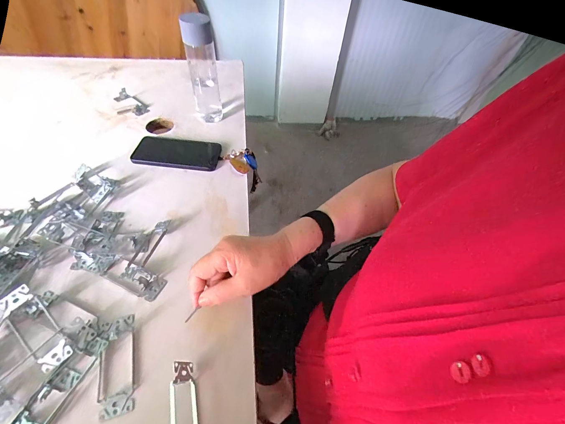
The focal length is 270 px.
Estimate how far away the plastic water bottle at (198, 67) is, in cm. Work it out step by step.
Endpoints: (192, 12), (211, 122)
Real span: about 23.5 cm
Span in the image = sqrt((211 - 192)^2 + (122 - 12)^2) = 112 px
Distance from the camera = focal length * real span / span in the image = 270 * 23.5 / 112 = 56.7 cm
